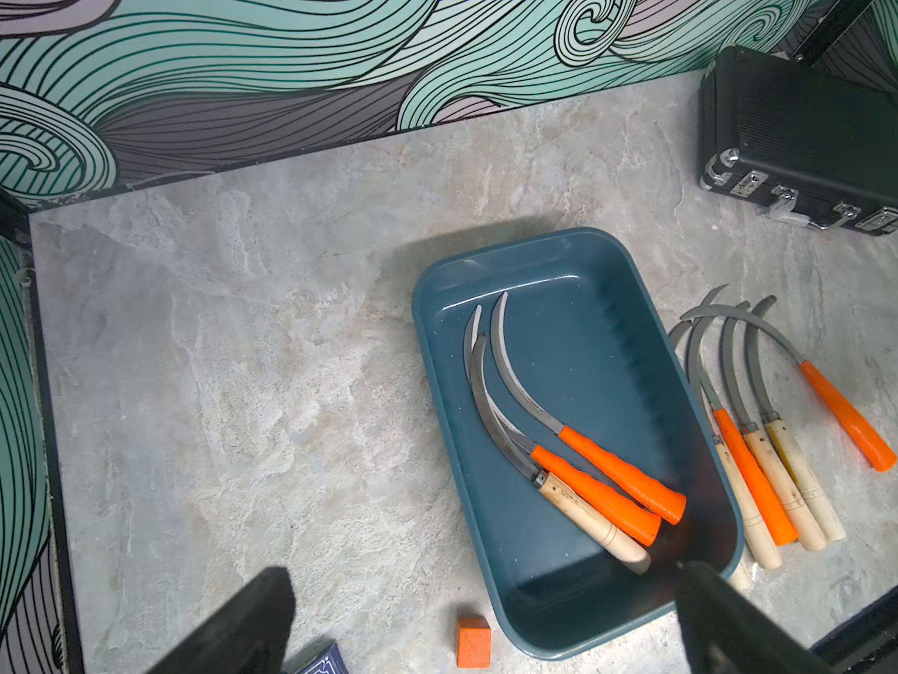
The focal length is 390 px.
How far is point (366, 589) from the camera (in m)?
0.37
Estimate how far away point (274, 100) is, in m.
0.44
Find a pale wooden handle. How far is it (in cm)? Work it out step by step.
Location: (558, 493)
Edges: (544, 483), (648, 568)
Apparent size = √((648 − 544)² + (568 − 483)²) = 134 px
Actual size ≈ 12.6 cm
Distance = focal length × actual size ÷ apparent size = 390 × 12.6 ÷ 134 = 36.7 cm
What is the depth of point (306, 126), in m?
0.48
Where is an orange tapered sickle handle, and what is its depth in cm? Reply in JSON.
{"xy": [881, 455], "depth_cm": 46.1}
